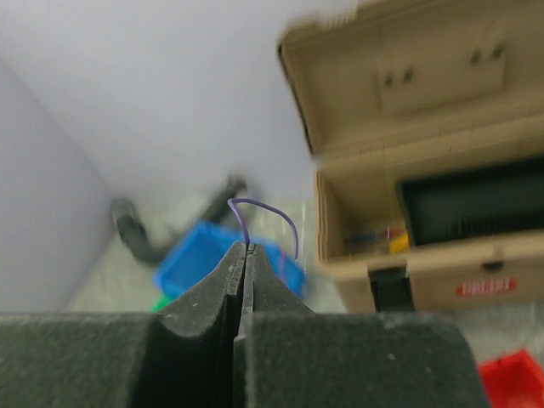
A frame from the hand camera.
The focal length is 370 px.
Report the depth difference of point [70, 300] with respect to point [144, 25].
21.4 centimetres
I'm trying to tell which is farther from the camera, point [528, 389] or point [376, 54].
point [376, 54]
is point [490, 328] closer than 90 centimetres to the camera
(yes/no)
yes
Let me know whether point [276, 93] is farther from the camera than 200 centimetres. (yes/no)
no
I need to know: is point [484, 124] over 40 centimetres from the camera? (yes/no)
yes
How much is the distance from point [144, 25] to point [70, 300]?
66.0 centimetres
